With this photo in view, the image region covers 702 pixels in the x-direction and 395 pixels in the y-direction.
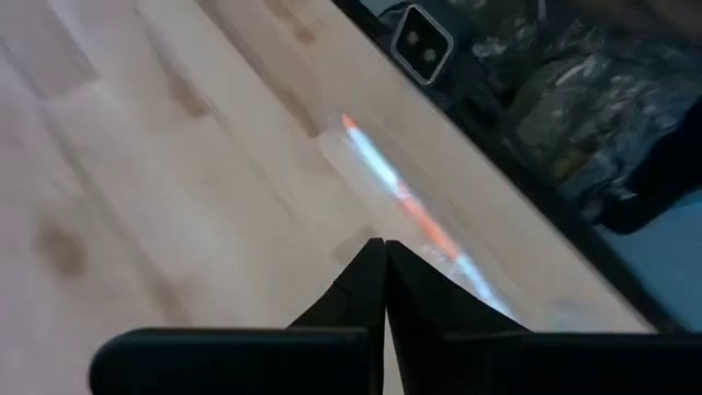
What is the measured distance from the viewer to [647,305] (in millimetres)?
240

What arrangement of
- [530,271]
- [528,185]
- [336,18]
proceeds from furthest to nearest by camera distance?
[336,18]
[528,185]
[530,271]

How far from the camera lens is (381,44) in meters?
0.28

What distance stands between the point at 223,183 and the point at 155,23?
0.14 metres

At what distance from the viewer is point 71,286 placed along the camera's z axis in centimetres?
19.0

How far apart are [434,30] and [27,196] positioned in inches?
10.63

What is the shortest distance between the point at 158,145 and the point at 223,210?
0.204 feet

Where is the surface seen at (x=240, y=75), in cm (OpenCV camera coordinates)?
(-8.2, -9.2, 25.8)

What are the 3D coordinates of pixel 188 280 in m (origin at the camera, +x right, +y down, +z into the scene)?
(-0.094, 0.045, 0.201)

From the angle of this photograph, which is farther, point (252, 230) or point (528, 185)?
point (528, 185)

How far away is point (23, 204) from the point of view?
0.20 meters

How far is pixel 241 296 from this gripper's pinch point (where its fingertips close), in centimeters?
12.3

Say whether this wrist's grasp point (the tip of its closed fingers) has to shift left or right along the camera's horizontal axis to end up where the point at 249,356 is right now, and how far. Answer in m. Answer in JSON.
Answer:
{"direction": "left", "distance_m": 0.020}

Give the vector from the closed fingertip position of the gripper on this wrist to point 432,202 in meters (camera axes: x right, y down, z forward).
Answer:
(0.044, -0.018, 0.134)

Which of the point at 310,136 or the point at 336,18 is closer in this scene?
the point at 310,136

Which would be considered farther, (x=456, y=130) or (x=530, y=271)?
(x=456, y=130)

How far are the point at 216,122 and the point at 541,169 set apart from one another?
0.790 ft

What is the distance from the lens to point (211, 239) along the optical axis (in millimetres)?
211

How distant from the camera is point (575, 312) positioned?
0.23 metres

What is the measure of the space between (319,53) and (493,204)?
174 mm

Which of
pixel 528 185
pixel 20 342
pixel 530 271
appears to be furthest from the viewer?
pixel 528 185

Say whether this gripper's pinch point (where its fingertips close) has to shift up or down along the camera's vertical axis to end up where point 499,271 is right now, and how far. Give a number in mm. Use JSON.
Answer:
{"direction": "down", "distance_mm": 27}

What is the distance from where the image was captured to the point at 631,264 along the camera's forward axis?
0.25m

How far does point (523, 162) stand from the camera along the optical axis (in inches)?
10.56

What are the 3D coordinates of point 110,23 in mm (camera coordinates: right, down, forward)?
(-178, -129, 256)

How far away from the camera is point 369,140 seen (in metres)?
0.25

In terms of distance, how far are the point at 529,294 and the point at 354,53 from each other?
0.22m
